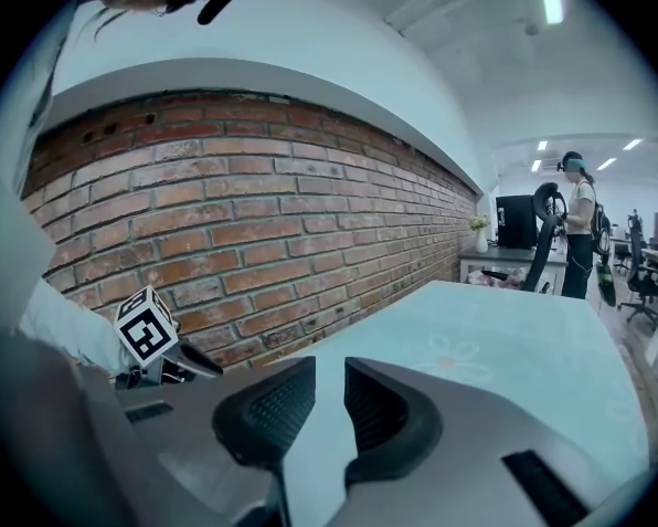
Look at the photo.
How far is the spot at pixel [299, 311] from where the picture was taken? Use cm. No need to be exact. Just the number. 46
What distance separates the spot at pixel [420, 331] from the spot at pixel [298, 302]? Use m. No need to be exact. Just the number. 0.32
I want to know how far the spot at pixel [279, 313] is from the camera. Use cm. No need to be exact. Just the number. 43
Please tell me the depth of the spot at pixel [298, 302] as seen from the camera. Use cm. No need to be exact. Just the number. 46
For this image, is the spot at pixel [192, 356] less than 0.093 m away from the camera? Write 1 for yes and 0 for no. 0
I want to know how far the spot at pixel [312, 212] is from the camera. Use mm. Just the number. 479
